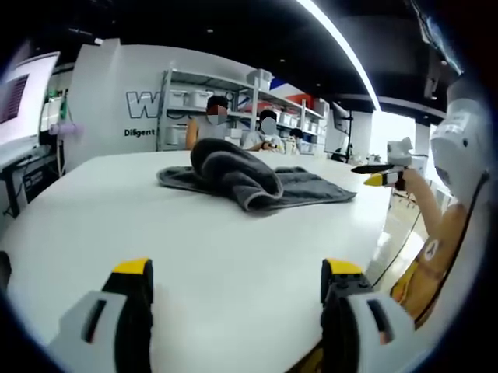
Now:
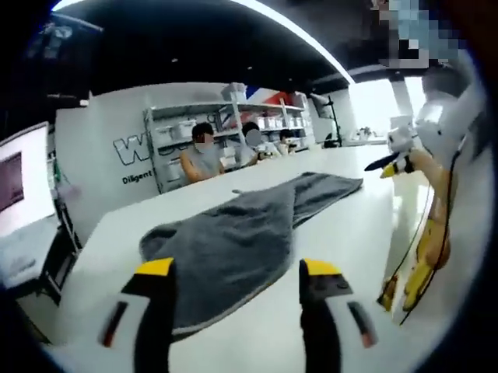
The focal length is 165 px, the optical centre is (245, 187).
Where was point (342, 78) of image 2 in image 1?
[370, 102]
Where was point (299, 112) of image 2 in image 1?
[318, 119]
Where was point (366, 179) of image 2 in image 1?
[360, 195]
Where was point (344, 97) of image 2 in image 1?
[366, 120]
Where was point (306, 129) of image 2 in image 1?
[319, 137]
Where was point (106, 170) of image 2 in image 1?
[111, 118]
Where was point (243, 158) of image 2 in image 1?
[246, 143]
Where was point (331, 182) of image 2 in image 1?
[321, 185]
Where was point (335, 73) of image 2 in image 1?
[365, 94]
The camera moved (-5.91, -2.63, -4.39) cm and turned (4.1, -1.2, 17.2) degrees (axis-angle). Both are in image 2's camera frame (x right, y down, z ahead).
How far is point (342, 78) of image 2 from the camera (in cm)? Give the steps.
Same point in image 1: (370, 102)
Lens distortion: too large to triangulate
Depth by eye ≈ 407.5 cm
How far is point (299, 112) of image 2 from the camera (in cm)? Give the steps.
Same point in image 1: (318, 119)
Lens distortion: too large to triangulate
Depth by eye ≈ 469.4 cm
